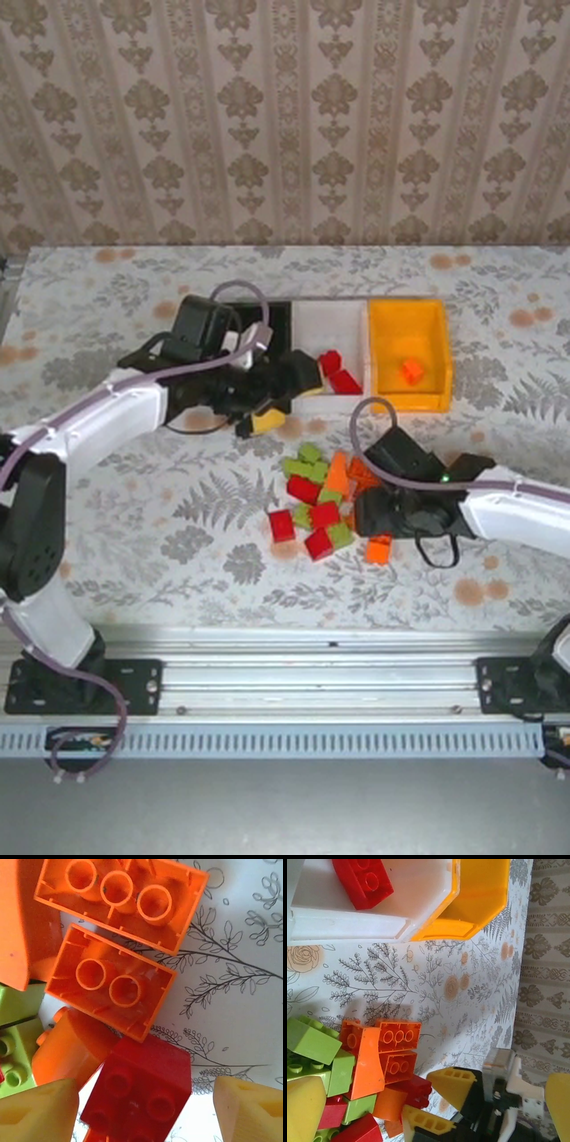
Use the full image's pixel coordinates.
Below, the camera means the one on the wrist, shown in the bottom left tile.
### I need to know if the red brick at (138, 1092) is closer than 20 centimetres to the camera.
Yes

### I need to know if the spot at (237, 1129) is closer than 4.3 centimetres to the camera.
No

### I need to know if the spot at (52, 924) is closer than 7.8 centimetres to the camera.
No

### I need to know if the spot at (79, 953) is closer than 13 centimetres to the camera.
Yes

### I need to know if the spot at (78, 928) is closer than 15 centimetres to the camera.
Yes

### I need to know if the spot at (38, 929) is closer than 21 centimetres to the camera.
Yes

